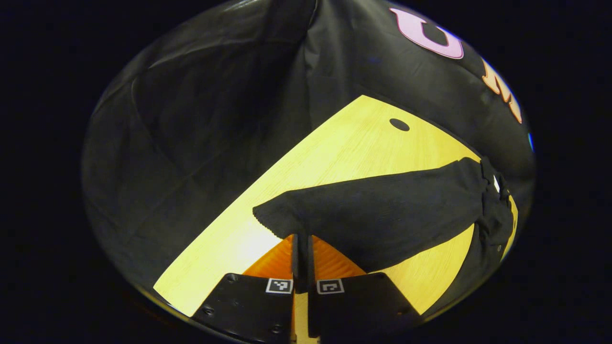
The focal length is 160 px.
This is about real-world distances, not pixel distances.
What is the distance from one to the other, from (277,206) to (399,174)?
0.613 ft

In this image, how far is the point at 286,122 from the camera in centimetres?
64.2

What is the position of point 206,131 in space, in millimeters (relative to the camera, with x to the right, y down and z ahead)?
(-276, -134, 338)

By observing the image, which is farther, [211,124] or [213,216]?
[213,216]

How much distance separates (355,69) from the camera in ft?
1.51

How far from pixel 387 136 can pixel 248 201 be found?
0.958 feet

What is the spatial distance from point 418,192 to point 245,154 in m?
0.54

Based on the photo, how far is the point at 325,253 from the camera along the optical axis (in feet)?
0.32

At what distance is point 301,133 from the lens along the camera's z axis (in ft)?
2.48

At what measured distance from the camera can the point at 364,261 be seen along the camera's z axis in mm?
122

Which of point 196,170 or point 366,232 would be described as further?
point 196,170

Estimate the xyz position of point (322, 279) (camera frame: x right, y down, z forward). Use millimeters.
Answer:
(9, 65, 63)

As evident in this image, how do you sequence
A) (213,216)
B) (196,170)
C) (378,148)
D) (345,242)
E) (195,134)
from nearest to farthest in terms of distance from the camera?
(345,242), (378,148), (195,134), (196,170), (213,216)

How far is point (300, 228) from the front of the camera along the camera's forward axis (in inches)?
5.88

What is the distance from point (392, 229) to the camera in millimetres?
148

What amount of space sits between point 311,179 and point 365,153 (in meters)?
0.11

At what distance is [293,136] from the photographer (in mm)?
721

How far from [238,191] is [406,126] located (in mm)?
650

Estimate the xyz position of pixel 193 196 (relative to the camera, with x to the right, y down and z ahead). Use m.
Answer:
(-0.373, 0.086, 0.397)

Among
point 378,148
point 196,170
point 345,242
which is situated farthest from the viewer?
point 196,170

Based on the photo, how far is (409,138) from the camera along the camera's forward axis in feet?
0.91

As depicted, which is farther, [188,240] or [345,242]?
[188,240]

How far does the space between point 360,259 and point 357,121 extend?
29.9 cm
